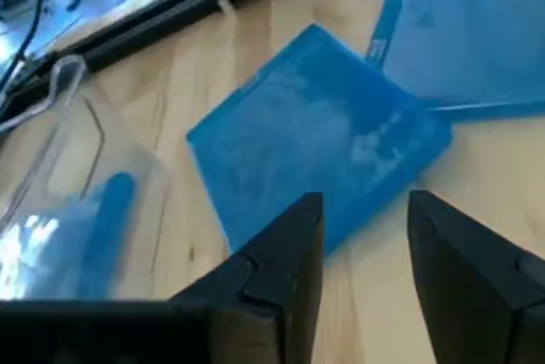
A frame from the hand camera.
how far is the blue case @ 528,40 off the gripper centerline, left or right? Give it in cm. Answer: 11.0 right
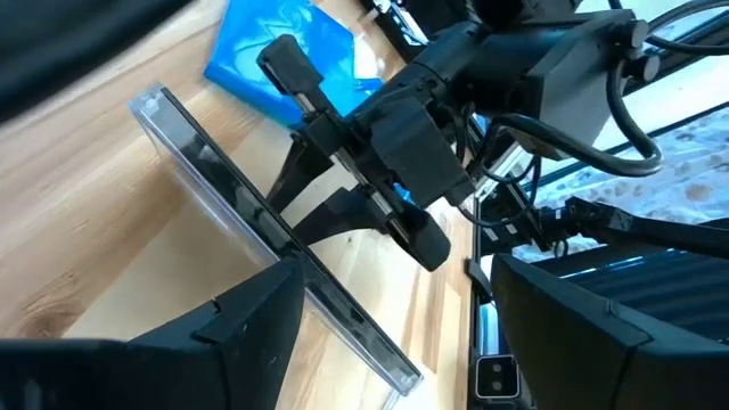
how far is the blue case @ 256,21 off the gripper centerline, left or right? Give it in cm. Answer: 10.8 left
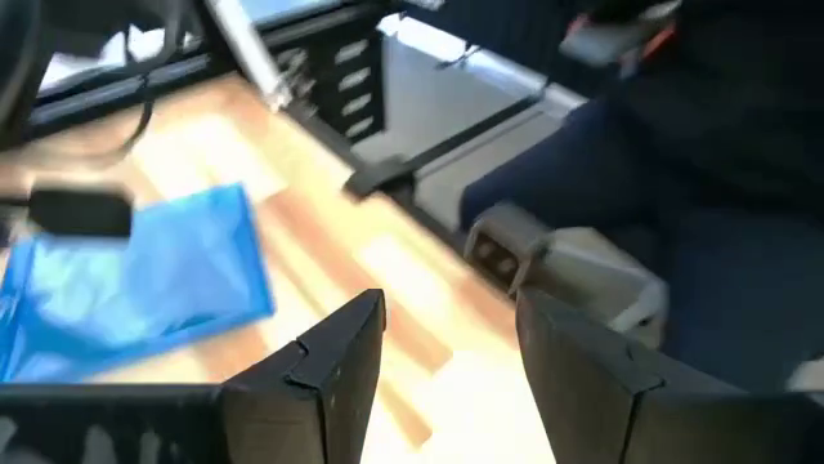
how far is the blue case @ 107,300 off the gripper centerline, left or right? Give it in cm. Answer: 24.2 left
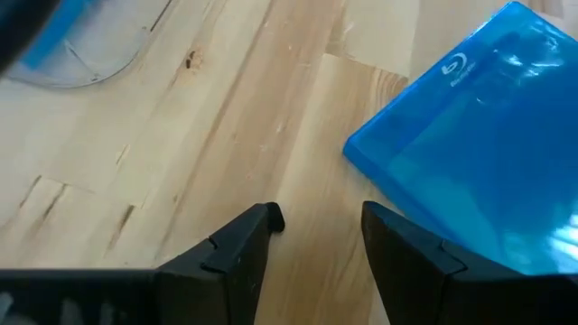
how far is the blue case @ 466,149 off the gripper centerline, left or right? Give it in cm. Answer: 5.8 right
